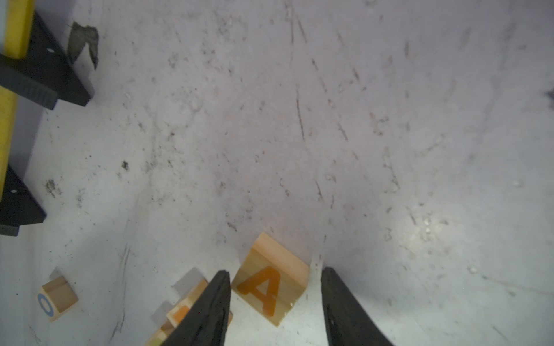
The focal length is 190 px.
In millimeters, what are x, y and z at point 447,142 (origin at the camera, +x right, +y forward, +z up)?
(64, 71, 9)

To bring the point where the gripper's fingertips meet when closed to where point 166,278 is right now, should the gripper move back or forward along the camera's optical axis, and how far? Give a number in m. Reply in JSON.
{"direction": "forward", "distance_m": 0.045}

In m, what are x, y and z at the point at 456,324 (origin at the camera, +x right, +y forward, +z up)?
(0.078, 0.082, -0.062)

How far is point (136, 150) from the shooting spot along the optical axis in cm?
12.4

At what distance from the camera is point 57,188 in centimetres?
16.3

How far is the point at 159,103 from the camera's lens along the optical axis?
11.0cm

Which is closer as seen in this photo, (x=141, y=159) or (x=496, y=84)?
(x=496, y=84)

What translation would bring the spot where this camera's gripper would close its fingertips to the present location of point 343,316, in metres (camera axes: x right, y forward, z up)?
(0.024, -0.028, 0.003)

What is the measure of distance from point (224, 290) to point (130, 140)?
10.3 cm

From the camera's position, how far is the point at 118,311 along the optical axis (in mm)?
171

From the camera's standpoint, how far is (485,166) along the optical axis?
0.069 meters

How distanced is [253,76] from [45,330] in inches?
15.11

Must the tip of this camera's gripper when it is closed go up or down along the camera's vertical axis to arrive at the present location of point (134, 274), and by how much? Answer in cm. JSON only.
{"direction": "down", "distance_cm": 2.6}

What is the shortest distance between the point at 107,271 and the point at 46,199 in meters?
0.083

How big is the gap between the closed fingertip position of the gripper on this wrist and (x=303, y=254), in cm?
1.8

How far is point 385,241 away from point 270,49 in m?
0.093

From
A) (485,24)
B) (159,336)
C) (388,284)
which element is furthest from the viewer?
(159,336)

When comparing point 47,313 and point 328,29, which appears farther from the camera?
point 47,313

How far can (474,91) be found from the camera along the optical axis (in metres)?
0.066

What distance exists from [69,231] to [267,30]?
224mm

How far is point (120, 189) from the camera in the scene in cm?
13.6

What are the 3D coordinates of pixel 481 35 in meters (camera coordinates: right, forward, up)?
(0.067, 0.062, 0.040)

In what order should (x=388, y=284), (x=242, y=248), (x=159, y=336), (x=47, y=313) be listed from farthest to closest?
1. (x=47, y=313)
2. (x=159, y=336)
3. (x=242, y=248)
4. (x=388, y=284)

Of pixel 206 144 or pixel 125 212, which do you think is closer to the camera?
pixel 206 144

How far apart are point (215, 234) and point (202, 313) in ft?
0.167

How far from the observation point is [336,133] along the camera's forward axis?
0.083 m

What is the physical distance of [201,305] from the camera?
0.071m
